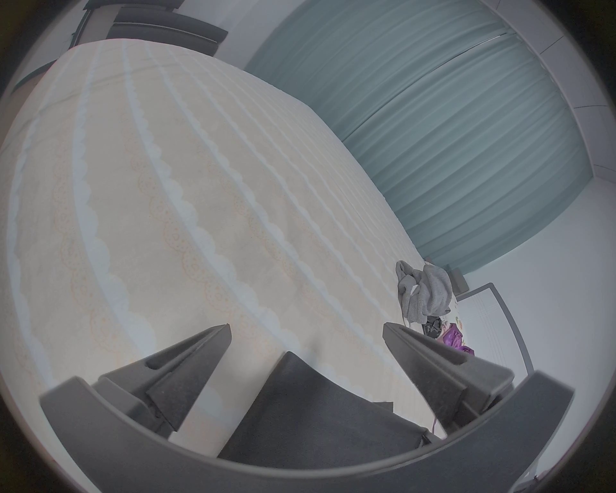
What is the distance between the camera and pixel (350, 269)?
0.263 meters
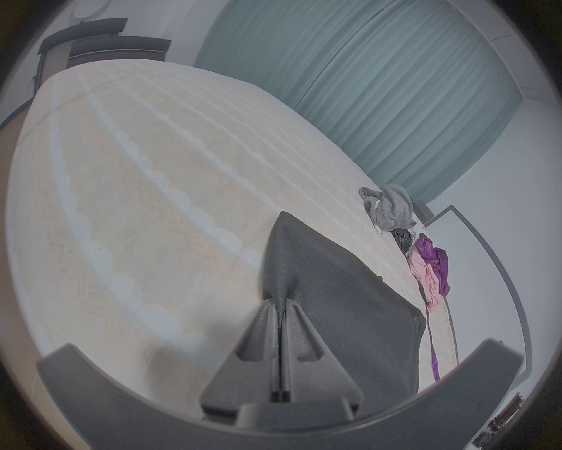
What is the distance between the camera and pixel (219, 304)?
0.090 meters
